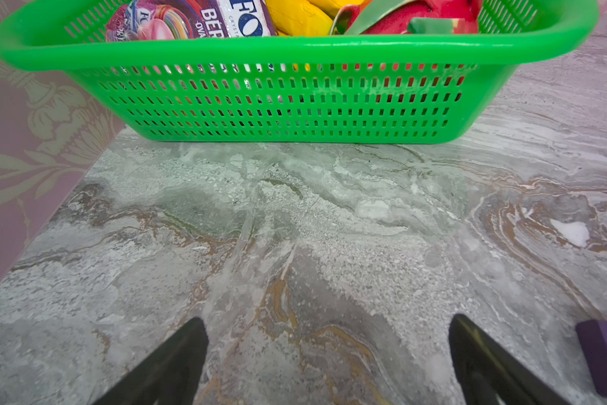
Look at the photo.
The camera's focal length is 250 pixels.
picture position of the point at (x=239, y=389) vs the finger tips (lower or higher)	Lower.
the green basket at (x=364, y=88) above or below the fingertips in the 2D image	Above.
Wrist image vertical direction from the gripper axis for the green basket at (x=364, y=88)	Up.
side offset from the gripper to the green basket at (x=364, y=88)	2.3cm right.
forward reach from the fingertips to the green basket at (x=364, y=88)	10.4cm.
